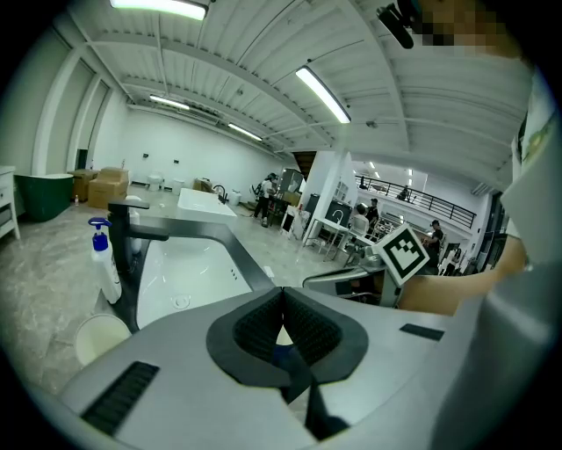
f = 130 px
[request] Range to the spot at (x=295, y=113)?
[reply] 7.8 feet.
[request] Estimate the camera's range to the spot at (x=259, y=248).
[reply] 8.2 feet.
[request] What is the Euclidean distance between the spot at (x=205, y=134) and the spot at (x=218, y=119)?
[reply] 2.7 feet.
[request] I want to know how far the spot at (x=343, y=291) is from the camera.
[reply] 0.6 feet.
